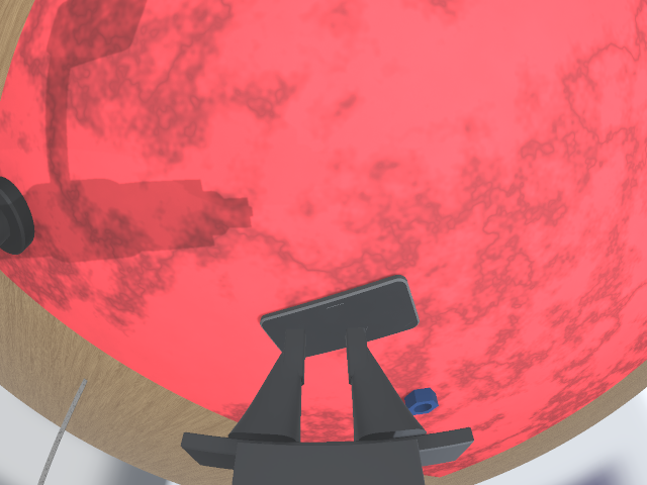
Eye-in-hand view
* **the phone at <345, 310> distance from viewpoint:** 28.1 cm.
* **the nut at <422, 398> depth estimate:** 36.2 cm.
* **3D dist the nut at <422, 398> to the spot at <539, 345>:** 17.1 cm.
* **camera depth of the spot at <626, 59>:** 15.0 cm.
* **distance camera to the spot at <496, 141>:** 20.3 cm.
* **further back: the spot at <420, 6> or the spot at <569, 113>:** The spot at <569, 113>.
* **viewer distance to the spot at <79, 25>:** 14.8 cm.
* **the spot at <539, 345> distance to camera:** 33.7 cm.
